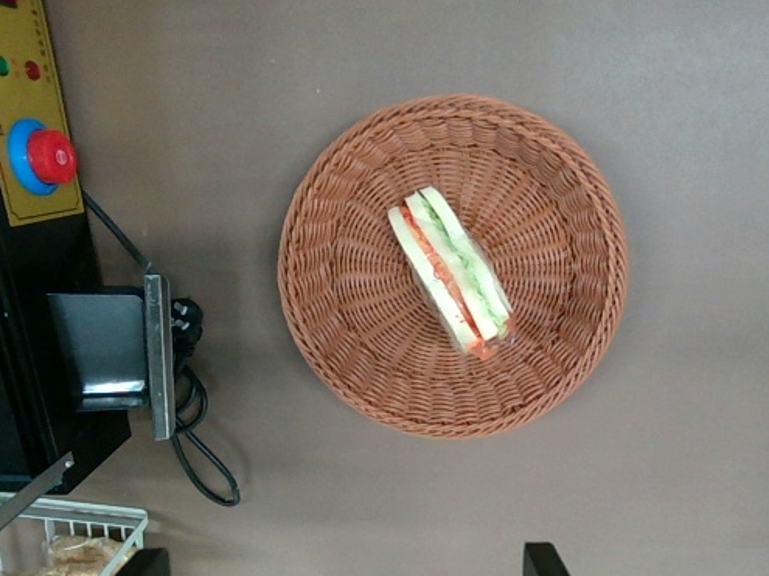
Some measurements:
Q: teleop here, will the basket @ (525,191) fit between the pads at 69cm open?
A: Yes
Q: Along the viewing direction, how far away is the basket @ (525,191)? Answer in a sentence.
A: The basket @ (525,191) sits 51.7cm from the camera.
